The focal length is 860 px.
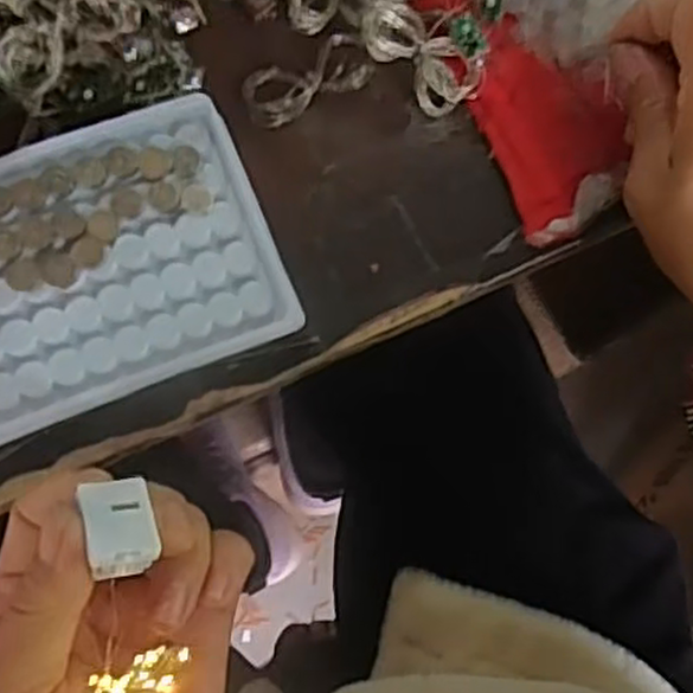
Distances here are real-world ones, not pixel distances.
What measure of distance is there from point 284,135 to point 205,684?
0.687ft

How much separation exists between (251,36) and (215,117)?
48 millimetres

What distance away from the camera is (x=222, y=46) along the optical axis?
35.7 cm

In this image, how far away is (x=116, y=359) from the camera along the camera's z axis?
319 mm

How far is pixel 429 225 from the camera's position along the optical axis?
1.149 ft

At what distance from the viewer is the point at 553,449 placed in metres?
0.47

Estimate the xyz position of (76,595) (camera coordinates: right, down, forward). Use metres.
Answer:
(-0.074, 0.071, 0.250)

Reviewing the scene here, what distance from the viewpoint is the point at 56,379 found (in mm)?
317

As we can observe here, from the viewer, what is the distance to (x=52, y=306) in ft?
1.05

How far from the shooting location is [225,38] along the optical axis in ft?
1.17

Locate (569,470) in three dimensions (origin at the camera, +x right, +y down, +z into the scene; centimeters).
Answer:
(12.4, 6.9, 45.7)

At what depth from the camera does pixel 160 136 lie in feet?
1.09

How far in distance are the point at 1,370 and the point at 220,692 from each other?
0.444 feet

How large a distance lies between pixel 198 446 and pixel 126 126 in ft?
1.64

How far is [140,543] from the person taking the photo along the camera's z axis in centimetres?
25.2

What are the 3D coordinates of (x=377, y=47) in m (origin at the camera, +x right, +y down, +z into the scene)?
(0.014, -0.117, 0.344)
